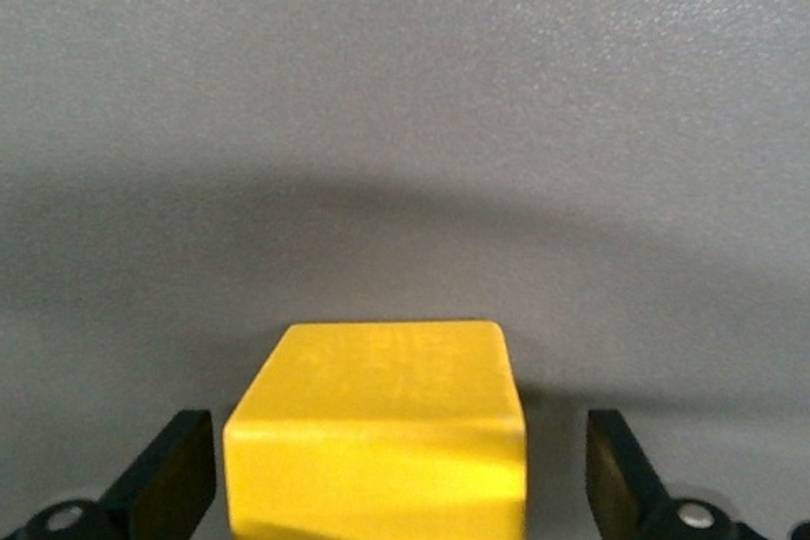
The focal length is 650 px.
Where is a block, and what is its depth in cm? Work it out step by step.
Pixel: (375, 437)
Opposite edges: (226, 462), (524, 462)
Apparent span = 524 - 226 = 298 px
Real span ≈ 4.7 cm
Depth = focal length · real span / apparent span = 650 · 4.7 / 298 = 10.3 cm
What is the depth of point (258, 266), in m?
0.15
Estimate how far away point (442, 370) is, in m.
0.12
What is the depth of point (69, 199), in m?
0.15
